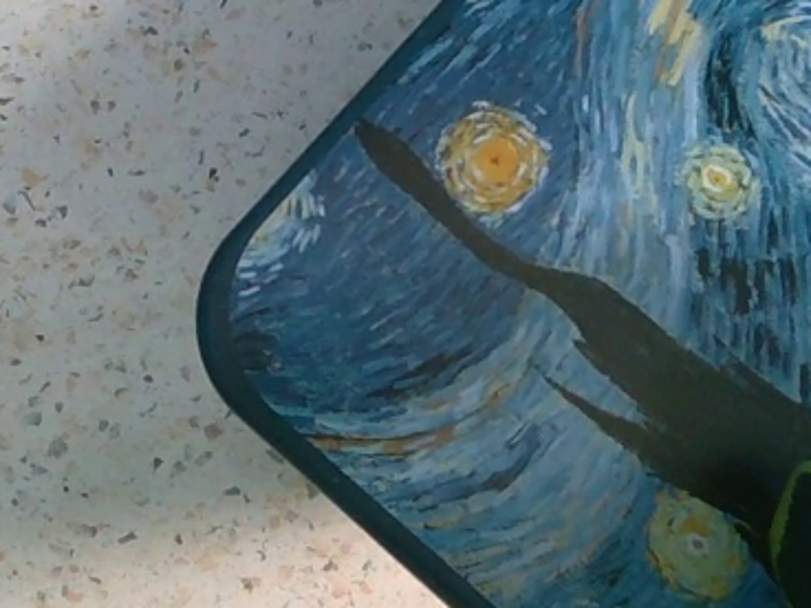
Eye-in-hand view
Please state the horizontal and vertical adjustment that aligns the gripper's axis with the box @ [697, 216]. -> right 40 millimeters and up 25 millimeters
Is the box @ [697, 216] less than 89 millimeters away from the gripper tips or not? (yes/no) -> yes
